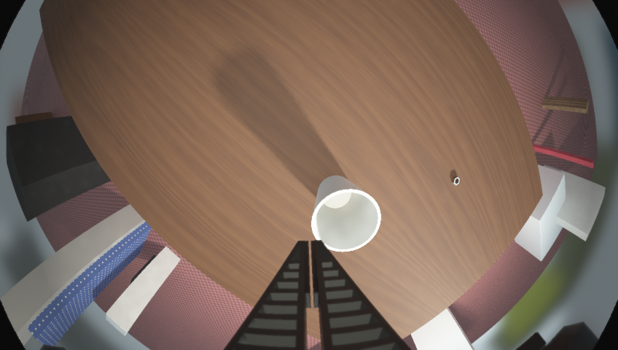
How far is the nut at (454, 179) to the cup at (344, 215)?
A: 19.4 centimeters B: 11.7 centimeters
A: 19.4 centimeters
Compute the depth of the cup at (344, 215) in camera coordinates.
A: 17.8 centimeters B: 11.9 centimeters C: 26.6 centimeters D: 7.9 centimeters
C: 26.6 centimeters
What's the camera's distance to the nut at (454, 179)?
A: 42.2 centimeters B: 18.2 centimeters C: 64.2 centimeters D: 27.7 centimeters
D: 27.7 centimeters
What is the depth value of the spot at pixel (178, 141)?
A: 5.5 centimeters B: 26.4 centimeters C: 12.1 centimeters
B: 26.4 centimeters
